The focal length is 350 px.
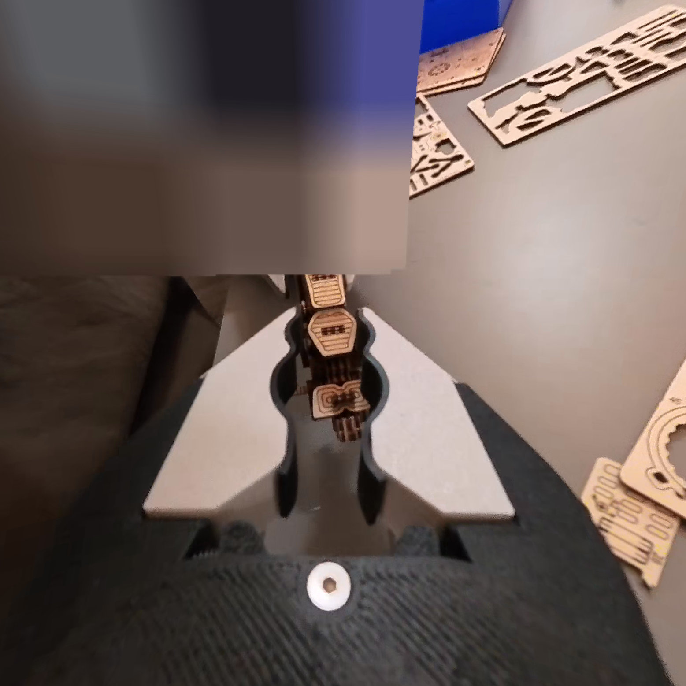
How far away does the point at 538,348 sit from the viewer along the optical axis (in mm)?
193

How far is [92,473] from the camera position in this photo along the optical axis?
21.0 centimetres

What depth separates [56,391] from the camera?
0.678 feet

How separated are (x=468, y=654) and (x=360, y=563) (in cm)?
1.6

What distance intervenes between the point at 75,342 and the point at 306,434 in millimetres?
161

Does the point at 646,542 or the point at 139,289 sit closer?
the point at 646,542

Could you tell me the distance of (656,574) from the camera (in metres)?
0.13

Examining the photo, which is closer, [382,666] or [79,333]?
[382,666]

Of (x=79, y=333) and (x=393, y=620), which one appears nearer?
(x=393, y=620)

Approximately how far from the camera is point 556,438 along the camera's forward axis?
0.550 ft

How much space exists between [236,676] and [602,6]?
54.1cm

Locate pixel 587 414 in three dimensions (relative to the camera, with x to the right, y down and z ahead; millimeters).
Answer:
(112, 33, 168)

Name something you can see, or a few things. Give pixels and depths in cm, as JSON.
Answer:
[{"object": "grey bench", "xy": [549, 261], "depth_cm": 21.9}]

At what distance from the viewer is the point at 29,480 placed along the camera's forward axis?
7.22 inches

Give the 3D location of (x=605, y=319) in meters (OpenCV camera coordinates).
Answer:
(0.135, -0.012, 0.188)

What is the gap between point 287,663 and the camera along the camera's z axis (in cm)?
4.3

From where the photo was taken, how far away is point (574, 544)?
6.0 cm

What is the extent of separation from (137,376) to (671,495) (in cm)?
29.9
